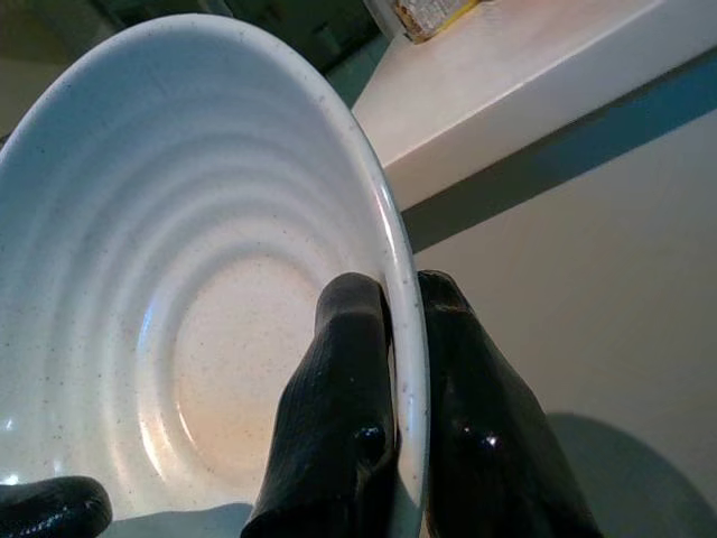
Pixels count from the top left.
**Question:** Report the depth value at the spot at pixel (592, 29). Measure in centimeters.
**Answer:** Approx. 25.4 centimeters.

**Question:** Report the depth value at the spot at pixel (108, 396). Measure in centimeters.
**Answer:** Approx. 15.5 centimeters.

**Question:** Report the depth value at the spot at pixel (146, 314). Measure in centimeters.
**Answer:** Approx. 15.7 centimeters.

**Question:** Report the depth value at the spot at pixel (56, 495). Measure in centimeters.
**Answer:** Approx. 10.5 centimeters.

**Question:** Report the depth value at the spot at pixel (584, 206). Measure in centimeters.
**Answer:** Approx. 30.9 centimeters.

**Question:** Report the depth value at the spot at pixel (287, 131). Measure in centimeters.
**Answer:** Approx. 11.4 centimeters.

